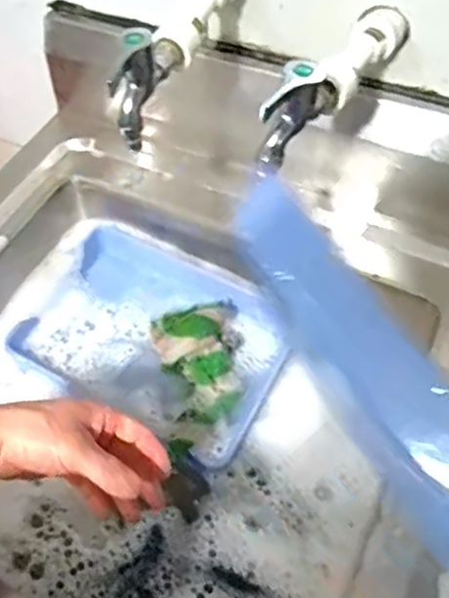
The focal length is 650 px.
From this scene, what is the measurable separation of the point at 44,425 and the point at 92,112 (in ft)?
1.542

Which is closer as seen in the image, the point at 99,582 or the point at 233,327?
the point at 99,582

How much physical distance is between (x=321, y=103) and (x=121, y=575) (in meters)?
0.462

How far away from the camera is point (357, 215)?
0.778 metres

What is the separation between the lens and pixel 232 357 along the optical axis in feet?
2.402

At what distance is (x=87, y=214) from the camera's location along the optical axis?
32.85 inches

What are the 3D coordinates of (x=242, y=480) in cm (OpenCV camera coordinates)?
(1.7, 18.3, 66.8)

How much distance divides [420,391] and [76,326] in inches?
15.00

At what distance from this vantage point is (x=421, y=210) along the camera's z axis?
2.484 feet

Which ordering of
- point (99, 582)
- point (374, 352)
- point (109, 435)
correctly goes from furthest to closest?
point (374, 352)
point (99, 582)
point (109, 435)

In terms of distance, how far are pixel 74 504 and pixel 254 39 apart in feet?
1.704

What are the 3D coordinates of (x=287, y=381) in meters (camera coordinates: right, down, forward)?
(0.067, 0.089, 0.716)

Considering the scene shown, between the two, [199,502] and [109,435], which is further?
[199,502]

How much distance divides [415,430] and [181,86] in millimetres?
454

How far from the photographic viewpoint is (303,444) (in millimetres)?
679

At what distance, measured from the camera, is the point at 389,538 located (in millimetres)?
511

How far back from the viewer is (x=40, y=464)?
1.616ft

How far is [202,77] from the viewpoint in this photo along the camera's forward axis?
74.3cm

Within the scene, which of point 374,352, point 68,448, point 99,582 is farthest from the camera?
point 374,352

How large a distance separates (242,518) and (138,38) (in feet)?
1.493

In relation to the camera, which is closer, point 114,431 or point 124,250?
point 114,431

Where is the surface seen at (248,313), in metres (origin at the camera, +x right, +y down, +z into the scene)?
(0.027, 0.017, 0.782)

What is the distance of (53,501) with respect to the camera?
0.644 meters
